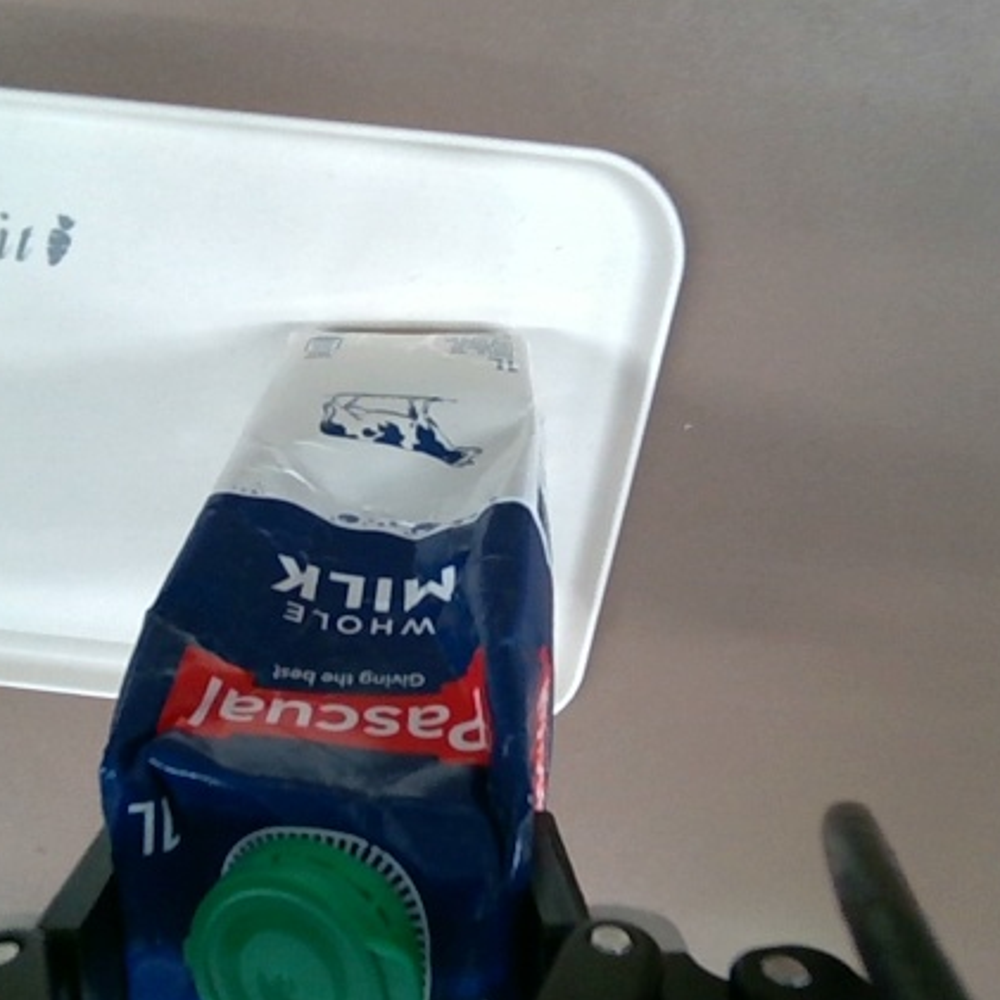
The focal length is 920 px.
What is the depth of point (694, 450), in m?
0.316
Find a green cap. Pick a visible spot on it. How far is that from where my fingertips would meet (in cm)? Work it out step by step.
Where the fingertips would meet: pixel (330, 849), depth: about 16.4 cm
Green cap: pixel (302, 951), depth: about 12.4 cm
Ahead = object depth - fingertip depth = 12.4 - 16.4 = -4.0 cm
Right of the fingertips: about -0.1 cm
Down from the fingertips: about -0.1 cm
Straight-line distance = sqrt(ahead^2 + right^2 + down^2) = sqrt((-4.0)^2 + (-0.1)^2 + (-0.1)^2) = 4.0 cm
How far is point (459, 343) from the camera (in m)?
0.280
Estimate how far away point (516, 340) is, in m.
0.289
